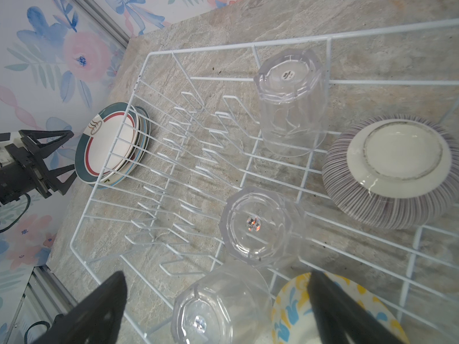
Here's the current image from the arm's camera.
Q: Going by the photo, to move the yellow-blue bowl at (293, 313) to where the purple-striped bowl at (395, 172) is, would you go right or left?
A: Right
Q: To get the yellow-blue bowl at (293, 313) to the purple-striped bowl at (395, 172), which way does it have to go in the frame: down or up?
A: Up
